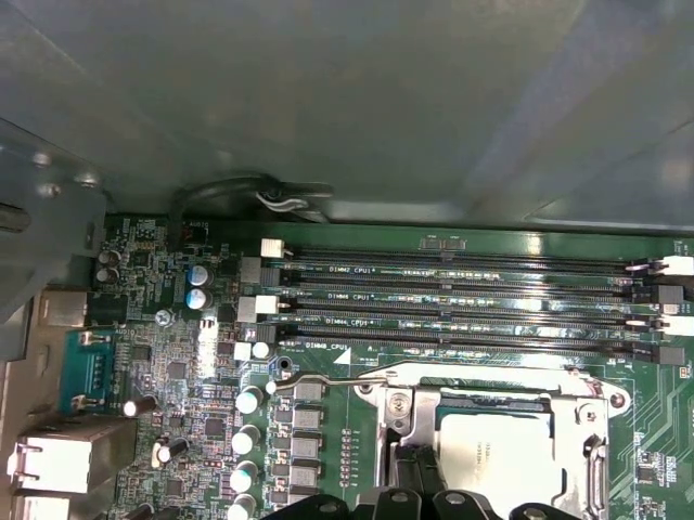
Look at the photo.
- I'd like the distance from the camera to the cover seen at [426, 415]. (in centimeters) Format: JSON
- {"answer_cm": 15.5}
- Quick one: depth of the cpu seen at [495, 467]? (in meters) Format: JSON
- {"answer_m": 0.152}
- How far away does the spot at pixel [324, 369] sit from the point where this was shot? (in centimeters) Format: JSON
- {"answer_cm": 16.6}
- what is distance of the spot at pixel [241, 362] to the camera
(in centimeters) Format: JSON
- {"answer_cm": 16.8}
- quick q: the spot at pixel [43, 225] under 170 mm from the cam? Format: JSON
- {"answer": true}
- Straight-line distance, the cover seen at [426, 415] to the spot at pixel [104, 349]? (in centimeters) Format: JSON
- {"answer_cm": 12.8}
